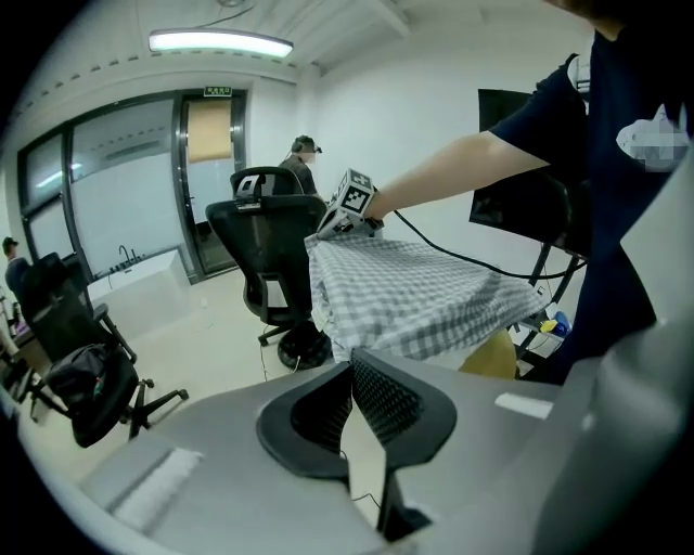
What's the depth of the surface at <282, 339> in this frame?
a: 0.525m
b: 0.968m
b
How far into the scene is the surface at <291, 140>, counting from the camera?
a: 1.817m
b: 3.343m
a
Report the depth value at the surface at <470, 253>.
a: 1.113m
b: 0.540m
a
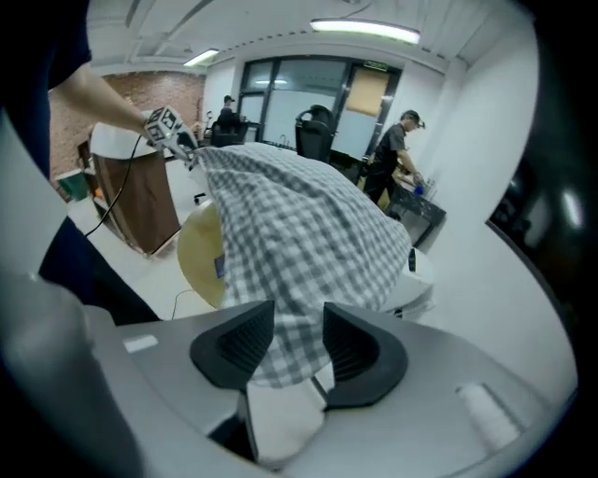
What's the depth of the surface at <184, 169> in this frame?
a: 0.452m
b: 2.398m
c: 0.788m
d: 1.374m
b
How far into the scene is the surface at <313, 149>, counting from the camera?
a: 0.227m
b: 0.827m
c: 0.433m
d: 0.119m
b
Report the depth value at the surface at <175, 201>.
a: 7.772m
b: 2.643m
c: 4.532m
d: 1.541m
d
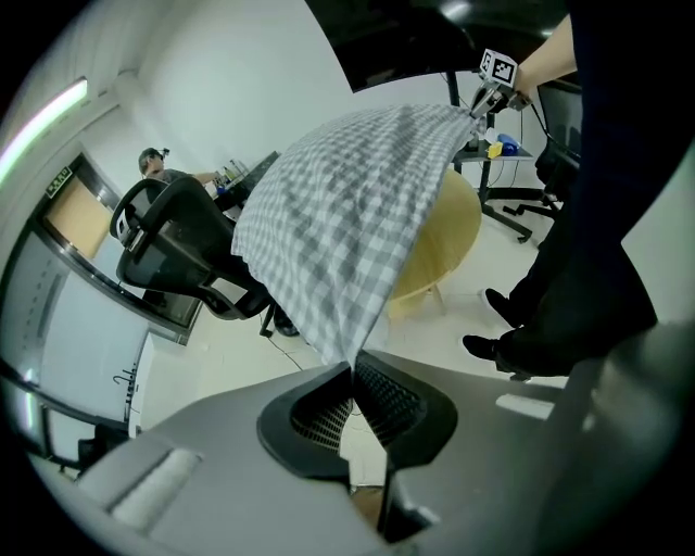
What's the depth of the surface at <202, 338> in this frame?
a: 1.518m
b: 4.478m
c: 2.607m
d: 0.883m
a
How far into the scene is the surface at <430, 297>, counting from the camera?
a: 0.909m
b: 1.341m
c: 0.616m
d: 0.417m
a
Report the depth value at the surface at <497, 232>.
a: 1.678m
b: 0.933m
b
